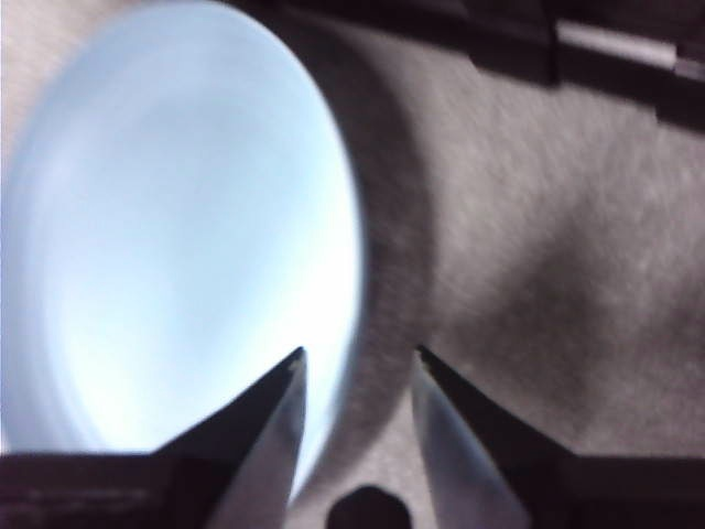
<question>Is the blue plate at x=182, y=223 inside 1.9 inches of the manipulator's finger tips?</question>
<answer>No</answer>
